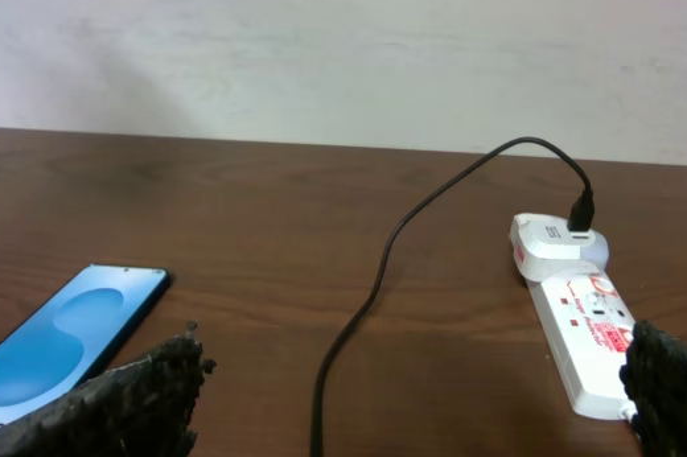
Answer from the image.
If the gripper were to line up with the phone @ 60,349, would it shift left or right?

left

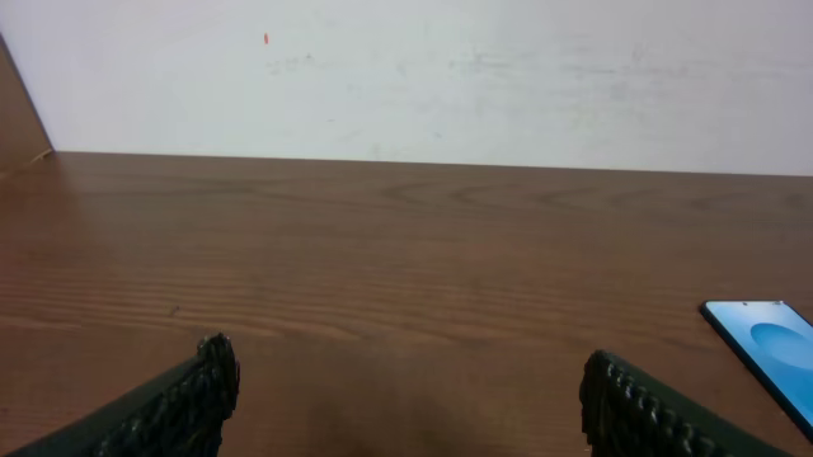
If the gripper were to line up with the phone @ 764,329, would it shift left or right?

right

